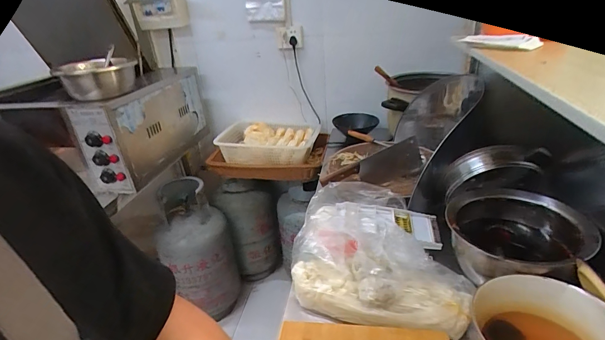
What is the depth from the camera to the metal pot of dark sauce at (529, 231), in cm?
72.9
